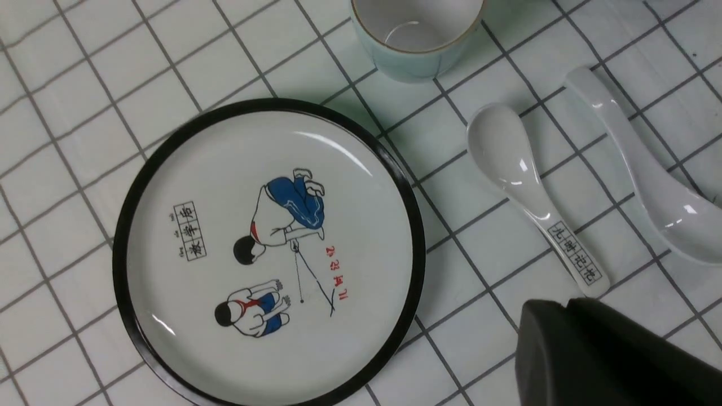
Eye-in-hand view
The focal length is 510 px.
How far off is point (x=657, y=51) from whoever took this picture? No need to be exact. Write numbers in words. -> Three hundred thirty-six millimetres
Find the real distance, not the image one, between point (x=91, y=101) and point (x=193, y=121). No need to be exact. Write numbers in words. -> Eighty-eight millimetres
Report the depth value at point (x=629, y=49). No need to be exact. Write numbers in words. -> Three hundred thirty-eight millimetres
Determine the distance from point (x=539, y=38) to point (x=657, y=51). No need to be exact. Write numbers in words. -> Seventy-six millimetres
